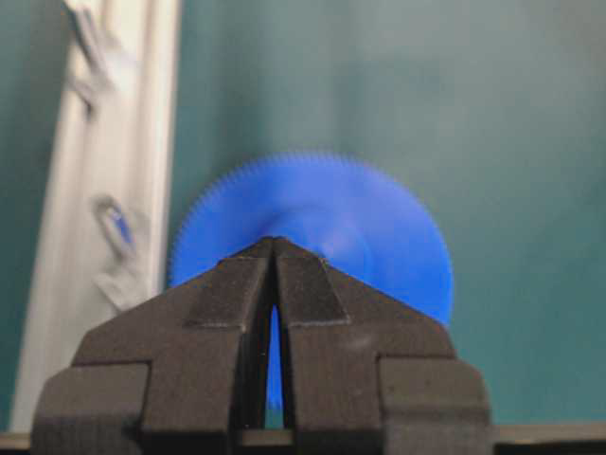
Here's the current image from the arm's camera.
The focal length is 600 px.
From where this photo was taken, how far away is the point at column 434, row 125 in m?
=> 0.41 m
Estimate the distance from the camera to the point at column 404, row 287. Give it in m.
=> 0.34 m
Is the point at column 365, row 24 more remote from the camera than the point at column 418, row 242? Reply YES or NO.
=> YES
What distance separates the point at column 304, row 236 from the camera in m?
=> 0.34 m
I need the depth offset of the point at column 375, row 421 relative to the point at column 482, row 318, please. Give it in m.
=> -0.26 m
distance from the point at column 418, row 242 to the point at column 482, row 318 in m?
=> 0.06 m
